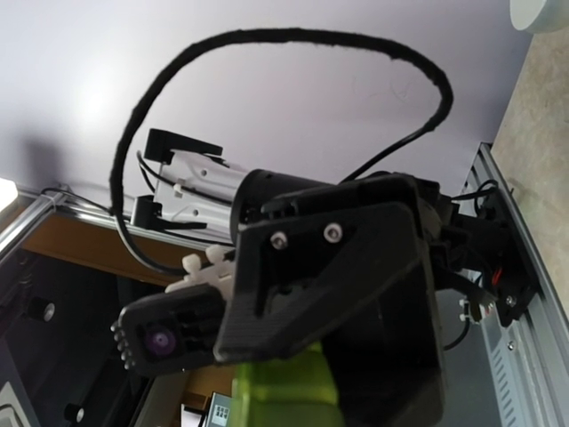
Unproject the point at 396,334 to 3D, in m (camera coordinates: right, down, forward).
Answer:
(0.043, 0.045, 0.164)

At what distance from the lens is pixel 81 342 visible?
4251 mm

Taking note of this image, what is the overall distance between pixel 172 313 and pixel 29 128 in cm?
74.2

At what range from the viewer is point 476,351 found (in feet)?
1.703

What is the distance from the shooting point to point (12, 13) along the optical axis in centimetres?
63.4

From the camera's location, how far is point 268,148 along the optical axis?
74.2 centimetres

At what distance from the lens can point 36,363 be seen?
3.596 meters

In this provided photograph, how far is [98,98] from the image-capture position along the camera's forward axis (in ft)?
2.356

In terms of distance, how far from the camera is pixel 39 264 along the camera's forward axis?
354.5 centimetres

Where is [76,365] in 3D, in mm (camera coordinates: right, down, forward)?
(-2041, 1511, 4181)

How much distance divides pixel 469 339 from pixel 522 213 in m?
0.178

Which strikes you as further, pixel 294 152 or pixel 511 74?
pixel 294 152

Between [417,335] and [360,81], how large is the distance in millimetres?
542

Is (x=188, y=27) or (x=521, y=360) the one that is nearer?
(x=521, y=360)

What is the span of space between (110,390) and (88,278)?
4.777 ft

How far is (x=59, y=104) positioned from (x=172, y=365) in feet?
2.241

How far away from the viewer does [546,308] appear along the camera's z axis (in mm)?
388

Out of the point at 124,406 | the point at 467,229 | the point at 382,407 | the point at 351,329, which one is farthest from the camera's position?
the point at 124,406

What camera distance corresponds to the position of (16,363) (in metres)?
3.332

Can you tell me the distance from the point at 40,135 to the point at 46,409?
3.943 meters

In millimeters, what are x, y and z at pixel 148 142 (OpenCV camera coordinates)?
(-115, -62, 388)

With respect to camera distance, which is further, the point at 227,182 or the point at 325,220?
the point at 227,182

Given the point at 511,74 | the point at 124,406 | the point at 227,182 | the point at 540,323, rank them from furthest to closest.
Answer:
1. the point at 124,406
2. the point at 511,74
3. the point at 540,323
4. the point at 227,182
